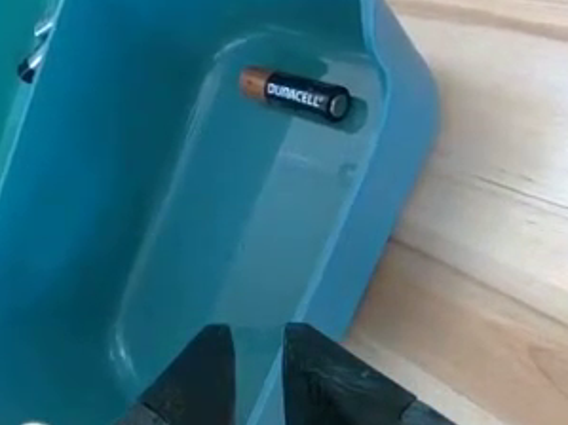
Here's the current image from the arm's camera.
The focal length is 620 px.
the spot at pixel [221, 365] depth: 8.5 centimetres.
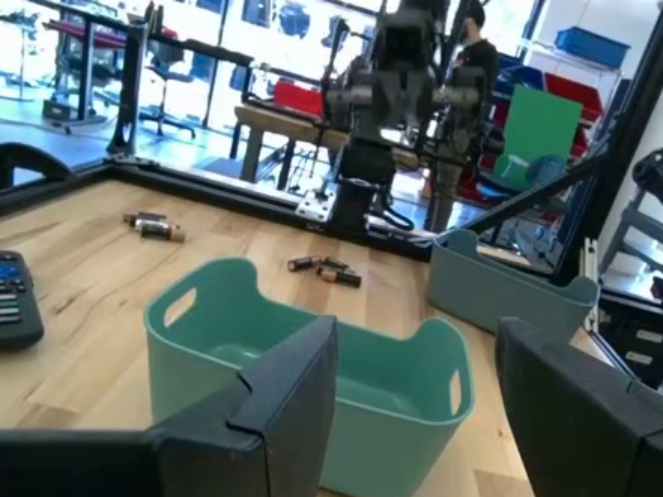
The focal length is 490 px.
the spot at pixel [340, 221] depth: 71.2 centimetres.
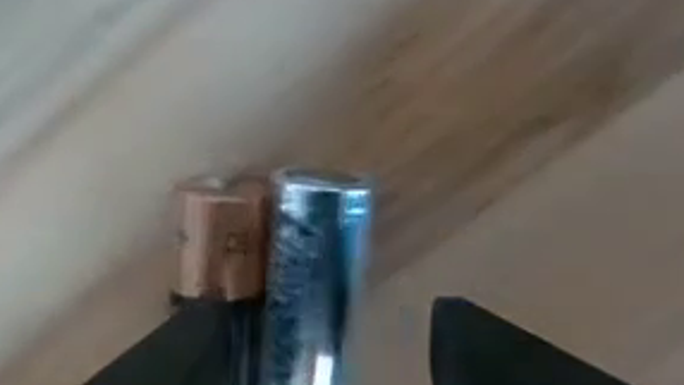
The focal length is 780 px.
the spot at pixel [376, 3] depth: 10.8 centimetres.
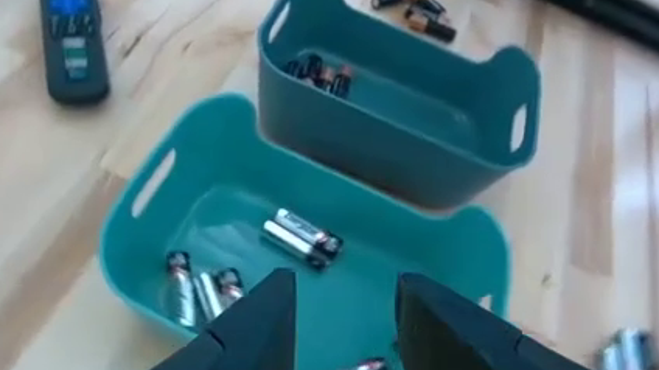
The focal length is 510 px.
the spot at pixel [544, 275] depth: 39.4 centimetres.
